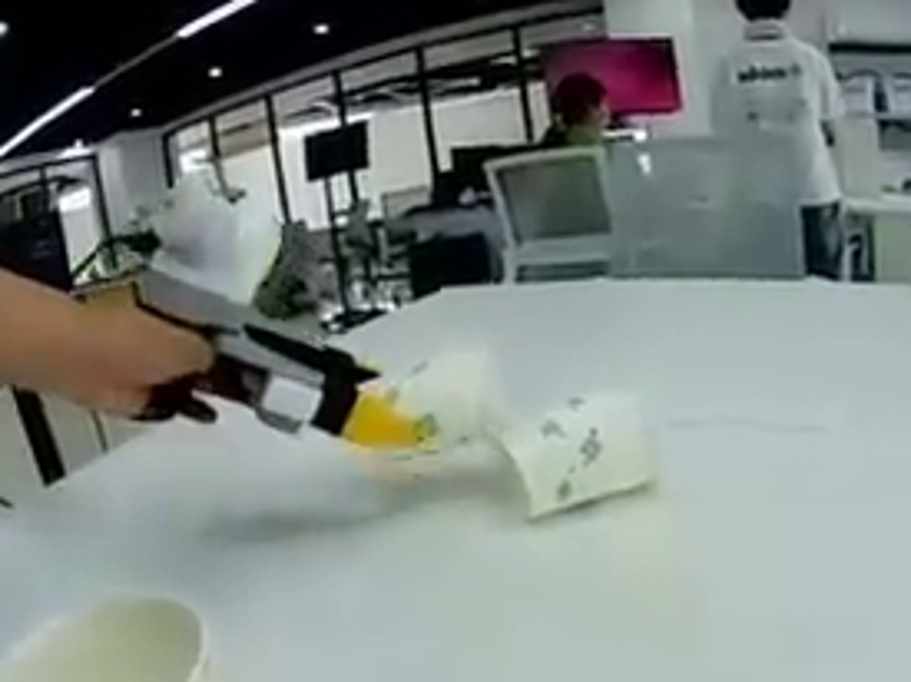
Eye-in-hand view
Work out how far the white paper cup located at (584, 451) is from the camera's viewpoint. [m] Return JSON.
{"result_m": 0.409}
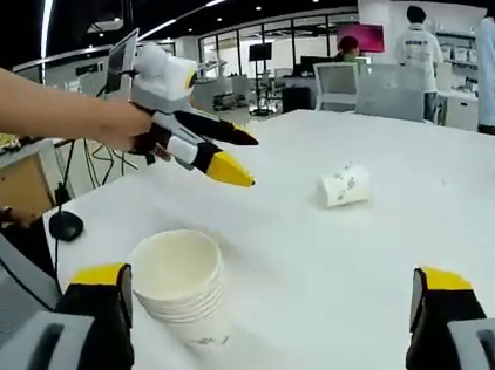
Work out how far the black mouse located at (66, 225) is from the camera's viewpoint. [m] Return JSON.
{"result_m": 0.326}
